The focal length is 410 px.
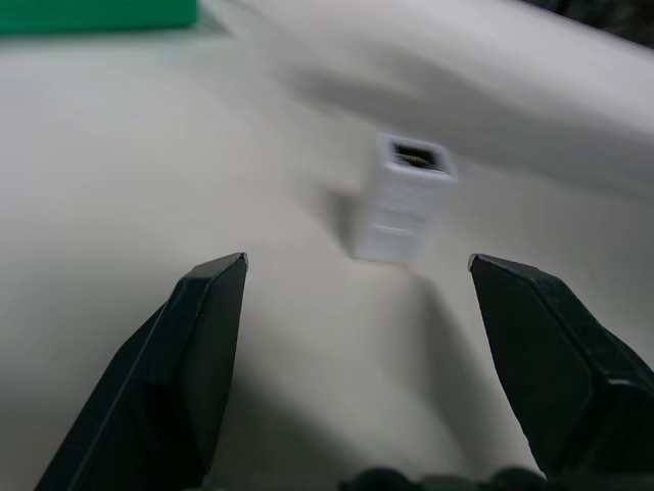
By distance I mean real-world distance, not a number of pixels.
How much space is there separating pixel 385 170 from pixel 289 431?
65 millimetres

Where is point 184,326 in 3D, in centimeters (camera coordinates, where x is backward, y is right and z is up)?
(-6.5, -2.3, -1.3)

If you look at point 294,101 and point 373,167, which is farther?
point 294,101

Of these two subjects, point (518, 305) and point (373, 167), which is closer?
point (518, 305)

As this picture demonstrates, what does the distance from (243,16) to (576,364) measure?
0.262 meters

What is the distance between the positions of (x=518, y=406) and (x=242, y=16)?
259 mm

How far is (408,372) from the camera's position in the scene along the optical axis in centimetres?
9.7

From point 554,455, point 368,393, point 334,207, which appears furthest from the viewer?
point 334,207

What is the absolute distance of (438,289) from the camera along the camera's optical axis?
0.393ft

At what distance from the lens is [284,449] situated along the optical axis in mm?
80

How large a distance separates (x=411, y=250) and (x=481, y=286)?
0.087 ft

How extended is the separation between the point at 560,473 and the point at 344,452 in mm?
39

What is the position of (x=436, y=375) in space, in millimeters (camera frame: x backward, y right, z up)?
(-98, 27, -32)

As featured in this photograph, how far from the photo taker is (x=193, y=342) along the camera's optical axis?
64 millimetres

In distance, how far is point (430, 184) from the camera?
10.4 cm

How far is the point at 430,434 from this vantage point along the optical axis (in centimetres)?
8.7

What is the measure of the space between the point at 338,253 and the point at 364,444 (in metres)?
0.055

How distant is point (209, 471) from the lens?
75 mm

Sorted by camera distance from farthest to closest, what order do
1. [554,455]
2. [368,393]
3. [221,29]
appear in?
[221,29] > [368,393] > [554,455]

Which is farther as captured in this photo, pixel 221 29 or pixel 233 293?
pixel 221 29

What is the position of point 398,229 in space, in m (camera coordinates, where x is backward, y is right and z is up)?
(-0.114, 0.020, 0.005)

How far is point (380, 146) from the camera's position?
0.358 ft

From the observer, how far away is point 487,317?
9.3cm
